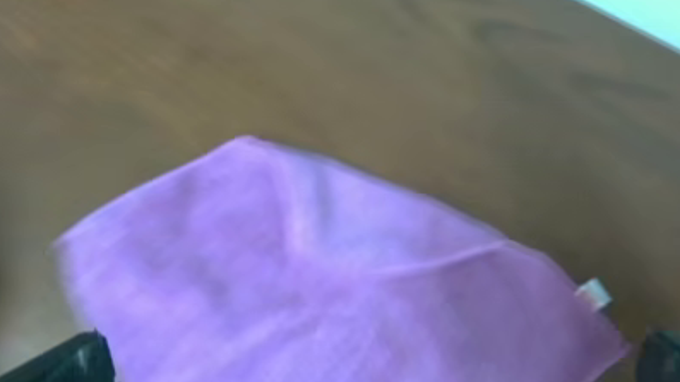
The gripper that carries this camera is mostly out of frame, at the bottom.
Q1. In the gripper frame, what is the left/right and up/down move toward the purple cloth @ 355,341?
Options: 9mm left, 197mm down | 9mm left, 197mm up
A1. 9mm left, 197mm down

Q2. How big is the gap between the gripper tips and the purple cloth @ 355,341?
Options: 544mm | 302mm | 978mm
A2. 302mm

